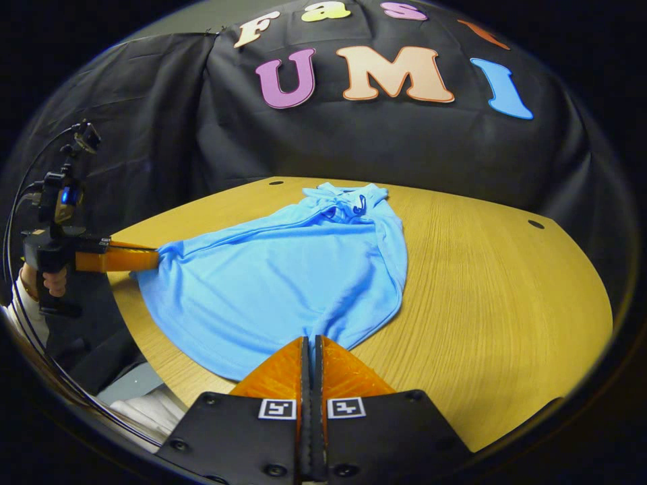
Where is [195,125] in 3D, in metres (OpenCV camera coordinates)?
(-0.661, -0.709, 0.822)

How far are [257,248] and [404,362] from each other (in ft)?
0.828

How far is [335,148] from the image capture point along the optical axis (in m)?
0.721

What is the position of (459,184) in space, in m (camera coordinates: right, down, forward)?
(0.450, -0.218, 0.586)

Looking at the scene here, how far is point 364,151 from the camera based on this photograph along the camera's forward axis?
0.681 meters

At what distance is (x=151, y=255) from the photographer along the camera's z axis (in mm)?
234

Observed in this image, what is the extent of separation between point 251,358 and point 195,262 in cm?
19.4

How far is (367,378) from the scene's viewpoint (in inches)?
3.39

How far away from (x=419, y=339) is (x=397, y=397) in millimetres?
110

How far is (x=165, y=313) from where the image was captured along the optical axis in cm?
17.5

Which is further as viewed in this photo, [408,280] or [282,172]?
[282,172]

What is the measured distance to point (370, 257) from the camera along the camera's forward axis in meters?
0.277

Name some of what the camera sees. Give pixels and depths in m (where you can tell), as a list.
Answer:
- shirt (279, 283): 0.234 m
- collar (348, 197)
- counter (488, 303): 0.180 m

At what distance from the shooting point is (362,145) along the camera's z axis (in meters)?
0.671

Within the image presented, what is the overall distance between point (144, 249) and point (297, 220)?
260 millimetres

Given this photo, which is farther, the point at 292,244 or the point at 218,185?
the point at 218,185

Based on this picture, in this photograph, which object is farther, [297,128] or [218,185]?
[218,185]

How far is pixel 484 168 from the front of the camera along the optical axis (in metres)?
0.504
